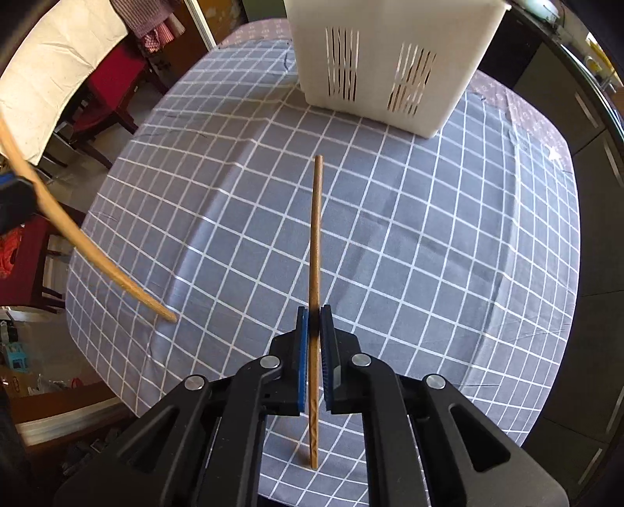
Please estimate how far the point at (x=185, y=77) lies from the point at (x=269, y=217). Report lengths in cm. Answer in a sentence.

It comes to 27.8 centimeters.

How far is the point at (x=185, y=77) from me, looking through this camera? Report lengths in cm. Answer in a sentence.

The point at (x=185, y=77) sits about 23.9 centimeters away.

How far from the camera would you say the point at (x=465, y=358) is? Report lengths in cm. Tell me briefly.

15.1 centimeters or so.

